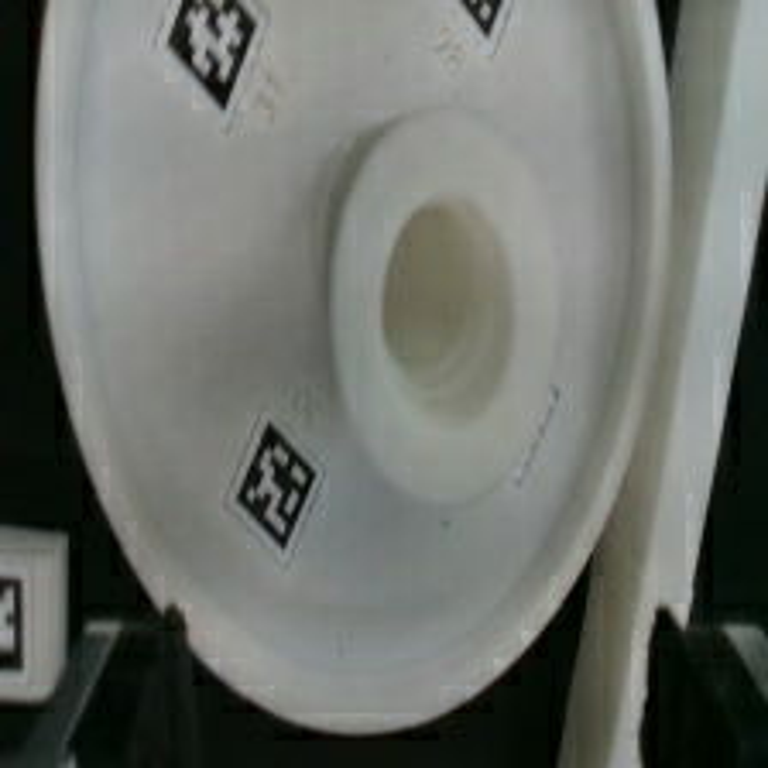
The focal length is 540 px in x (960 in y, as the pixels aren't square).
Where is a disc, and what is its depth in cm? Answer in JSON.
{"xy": [354, 306], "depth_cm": 9.6}
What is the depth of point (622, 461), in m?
0.21
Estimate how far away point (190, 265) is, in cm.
18.2
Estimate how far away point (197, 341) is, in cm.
18.6
